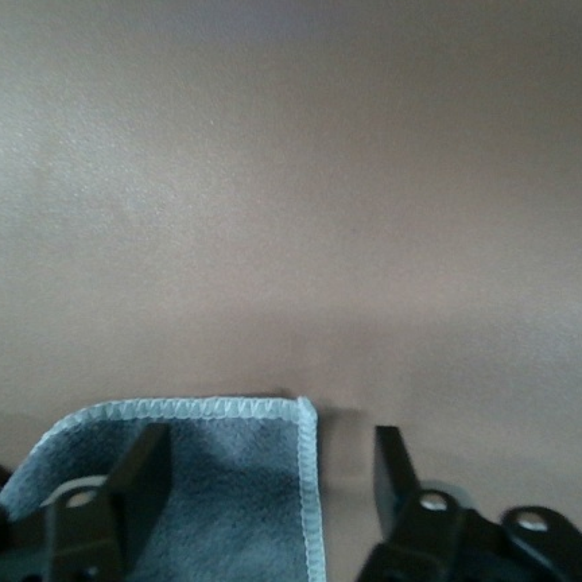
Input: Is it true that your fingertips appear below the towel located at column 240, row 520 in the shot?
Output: no
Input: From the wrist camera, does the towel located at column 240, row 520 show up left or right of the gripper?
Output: left
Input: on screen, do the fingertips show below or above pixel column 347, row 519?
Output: above
